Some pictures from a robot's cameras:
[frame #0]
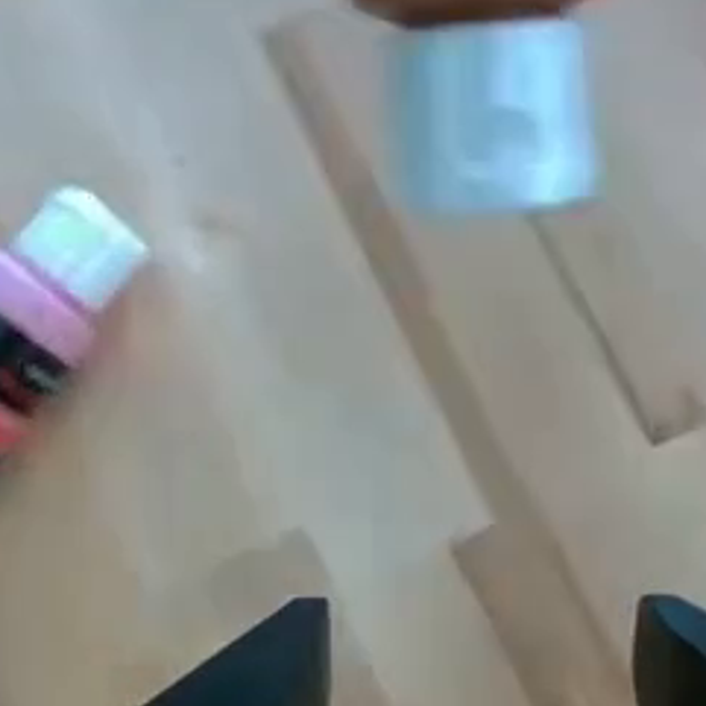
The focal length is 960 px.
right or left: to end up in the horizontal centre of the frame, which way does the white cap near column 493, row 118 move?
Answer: Left
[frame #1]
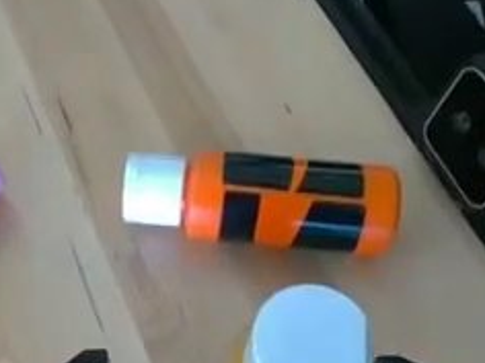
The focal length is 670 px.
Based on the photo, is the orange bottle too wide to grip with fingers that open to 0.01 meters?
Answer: Yep
